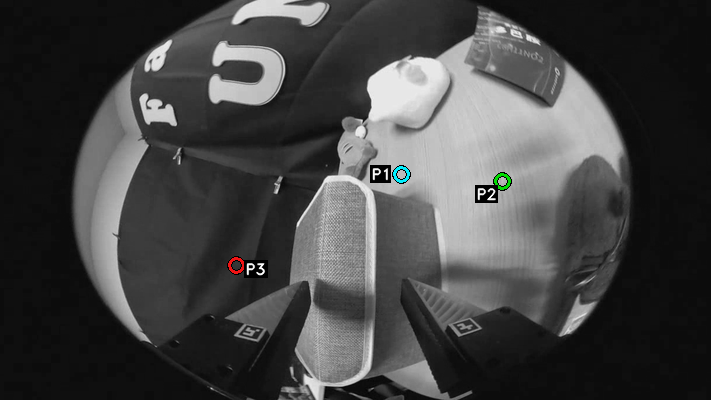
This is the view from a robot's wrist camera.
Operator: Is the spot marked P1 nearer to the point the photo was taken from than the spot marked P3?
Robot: Yes.
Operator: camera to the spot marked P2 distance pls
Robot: 18.1 cm.
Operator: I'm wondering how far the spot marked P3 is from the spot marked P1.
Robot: 95.6 cm.
